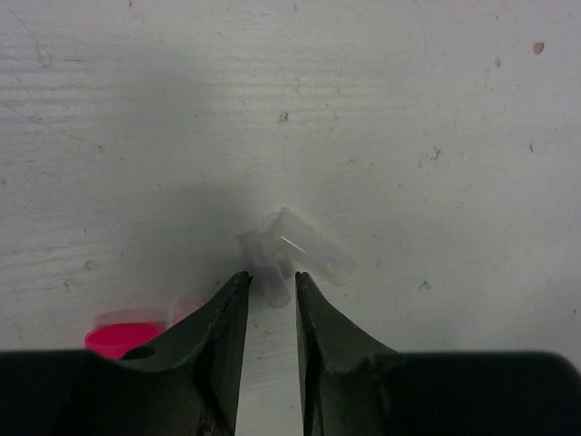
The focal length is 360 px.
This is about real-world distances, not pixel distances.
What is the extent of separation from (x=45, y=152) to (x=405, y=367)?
129 millimetres

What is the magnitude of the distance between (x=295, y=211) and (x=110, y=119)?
76mm

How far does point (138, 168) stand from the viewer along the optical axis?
127 millimetres

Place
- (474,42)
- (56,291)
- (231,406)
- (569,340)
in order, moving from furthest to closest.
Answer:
(569,340)
(474,42)
(56,291)
(231,406)

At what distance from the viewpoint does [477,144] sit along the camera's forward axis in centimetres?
16.9

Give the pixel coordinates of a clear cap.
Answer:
[265, 264]

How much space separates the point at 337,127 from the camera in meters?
0.145

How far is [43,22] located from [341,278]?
0.144 metres

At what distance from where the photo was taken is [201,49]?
4.83 inches

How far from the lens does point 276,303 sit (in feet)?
0.525

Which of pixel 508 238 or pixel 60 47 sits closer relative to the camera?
pixel 60 47

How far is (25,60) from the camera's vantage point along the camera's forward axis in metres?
0.109

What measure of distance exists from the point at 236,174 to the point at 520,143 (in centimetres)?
14.3

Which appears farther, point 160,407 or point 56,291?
point 56,291

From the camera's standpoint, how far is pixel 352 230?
0.529ft

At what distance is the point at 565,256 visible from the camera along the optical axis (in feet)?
0.698

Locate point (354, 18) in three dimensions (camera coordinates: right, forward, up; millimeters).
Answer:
(24, 135, 76)

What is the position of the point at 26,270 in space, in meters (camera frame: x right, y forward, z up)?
(-0.093, 0.126, -0.019)
